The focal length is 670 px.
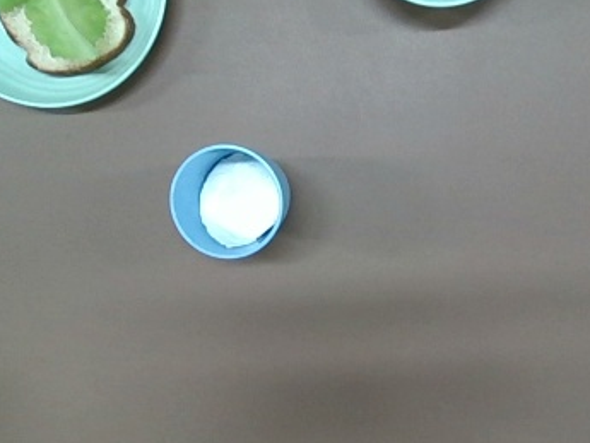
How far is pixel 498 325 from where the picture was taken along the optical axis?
55.2cm

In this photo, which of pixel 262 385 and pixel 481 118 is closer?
pixel 481 118

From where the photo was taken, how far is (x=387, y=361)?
0.569 metres

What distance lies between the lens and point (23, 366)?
0.615 m

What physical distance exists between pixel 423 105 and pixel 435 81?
0.85 inches

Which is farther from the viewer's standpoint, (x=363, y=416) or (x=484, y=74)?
(x=363, y=416)

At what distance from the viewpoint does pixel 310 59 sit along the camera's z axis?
55.0 cm

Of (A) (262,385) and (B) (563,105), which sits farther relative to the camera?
(A) (262,385)

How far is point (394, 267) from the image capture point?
1.834 feet

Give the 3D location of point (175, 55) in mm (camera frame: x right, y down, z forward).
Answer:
(-97, -137, 565)

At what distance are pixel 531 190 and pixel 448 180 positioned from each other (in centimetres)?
6.9

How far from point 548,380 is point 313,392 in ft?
0.671

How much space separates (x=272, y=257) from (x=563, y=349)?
26.2cm

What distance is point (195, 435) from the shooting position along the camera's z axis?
0.600 m

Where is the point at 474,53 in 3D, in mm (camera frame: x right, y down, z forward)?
(146, -136, 532)

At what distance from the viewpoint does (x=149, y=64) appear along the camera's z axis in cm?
56.9

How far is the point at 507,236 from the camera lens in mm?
543

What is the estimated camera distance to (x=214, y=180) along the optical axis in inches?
21.91

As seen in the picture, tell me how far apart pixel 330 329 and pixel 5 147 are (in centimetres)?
31.9

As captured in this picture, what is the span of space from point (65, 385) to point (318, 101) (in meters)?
0.339

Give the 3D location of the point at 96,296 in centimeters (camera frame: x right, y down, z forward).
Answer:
(-17.2, 6.7, 59.8)
